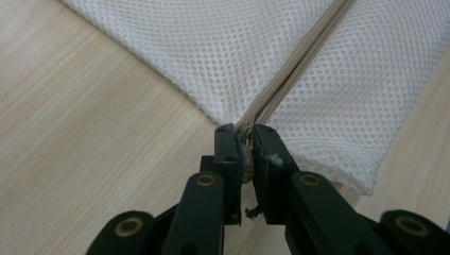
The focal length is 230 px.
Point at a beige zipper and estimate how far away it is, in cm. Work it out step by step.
Pixel: (272, 94)
Edge pixels: (287, 61), (301, 72)
Apparent size = sqrt((301 - 287)**2 + (72 - 61)**2) = 18 px
Real size ~ 1.0 cm
Depth = focal length * real size / apparent size = 230 * 1.0 / 18 = 12.8 cm
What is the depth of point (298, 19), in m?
0.141
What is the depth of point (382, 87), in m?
0.135
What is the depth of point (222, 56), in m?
0.137
